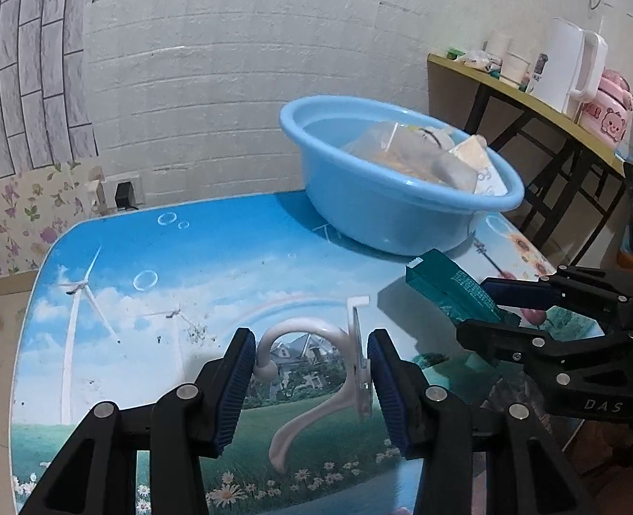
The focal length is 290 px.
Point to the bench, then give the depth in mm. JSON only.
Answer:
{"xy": [126, 284], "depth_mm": 196}

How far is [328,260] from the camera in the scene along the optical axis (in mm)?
251

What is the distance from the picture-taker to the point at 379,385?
9.9cm

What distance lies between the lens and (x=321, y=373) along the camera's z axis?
0.568ft

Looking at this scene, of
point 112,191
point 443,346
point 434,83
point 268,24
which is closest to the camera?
point 443,346

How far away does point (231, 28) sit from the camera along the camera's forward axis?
47.7 cm

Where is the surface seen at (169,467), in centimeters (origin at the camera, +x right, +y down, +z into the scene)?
(-3.2, 4.7, 4.7)

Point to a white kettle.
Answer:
(566, 67)

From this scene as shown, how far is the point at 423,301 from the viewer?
9.09 inches

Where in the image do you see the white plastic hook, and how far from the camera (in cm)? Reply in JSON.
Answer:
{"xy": [356, 371], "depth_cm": 11.7}

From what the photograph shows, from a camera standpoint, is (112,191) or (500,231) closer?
(500,231)

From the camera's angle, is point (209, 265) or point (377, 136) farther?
point (209, 265)

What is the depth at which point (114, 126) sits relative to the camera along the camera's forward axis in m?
0.523

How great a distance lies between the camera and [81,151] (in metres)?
0.521

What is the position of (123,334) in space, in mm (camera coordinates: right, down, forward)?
(-133, 53, 165)

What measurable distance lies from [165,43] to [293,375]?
67.7cm

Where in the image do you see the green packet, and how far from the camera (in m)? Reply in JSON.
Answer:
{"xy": [446, 282], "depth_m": 0.172}

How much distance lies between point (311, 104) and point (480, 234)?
0.845ft

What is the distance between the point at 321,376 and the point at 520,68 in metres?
0.745

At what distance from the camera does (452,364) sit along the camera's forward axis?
0.188m

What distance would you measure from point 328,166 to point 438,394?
0.178 meters
